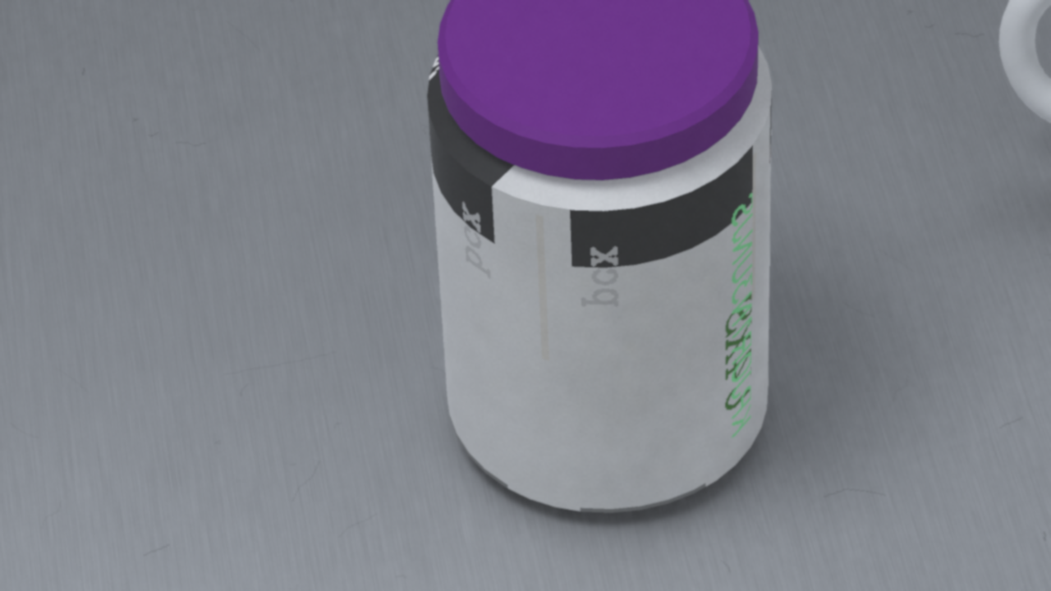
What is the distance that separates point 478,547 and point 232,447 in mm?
77

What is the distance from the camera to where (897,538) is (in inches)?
43.56

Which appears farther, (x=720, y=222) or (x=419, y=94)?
(x=419, y=94)

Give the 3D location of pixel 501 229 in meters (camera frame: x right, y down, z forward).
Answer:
(-0.006, -0.016, 1.044)

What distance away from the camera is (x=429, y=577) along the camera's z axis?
110.2 cm

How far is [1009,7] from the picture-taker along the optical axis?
1.159 metres

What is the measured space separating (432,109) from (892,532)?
17.2 cm

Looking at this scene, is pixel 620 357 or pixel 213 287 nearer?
pixel 620 357

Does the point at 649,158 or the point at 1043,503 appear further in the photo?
the point at 1043,503

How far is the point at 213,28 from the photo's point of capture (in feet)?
4.122

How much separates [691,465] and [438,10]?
0.215m

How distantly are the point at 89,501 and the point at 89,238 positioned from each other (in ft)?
0.330

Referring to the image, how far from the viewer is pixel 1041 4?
45.38 inches

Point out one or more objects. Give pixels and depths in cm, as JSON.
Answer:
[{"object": "jar", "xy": [603, 242], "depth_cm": 103.6}]

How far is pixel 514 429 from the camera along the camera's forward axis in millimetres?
1096

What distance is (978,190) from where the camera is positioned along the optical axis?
1.197 metres

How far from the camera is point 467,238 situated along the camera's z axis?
3.471ft

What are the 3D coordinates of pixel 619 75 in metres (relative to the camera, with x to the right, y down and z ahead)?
(0.023, -0.054, 1.032)
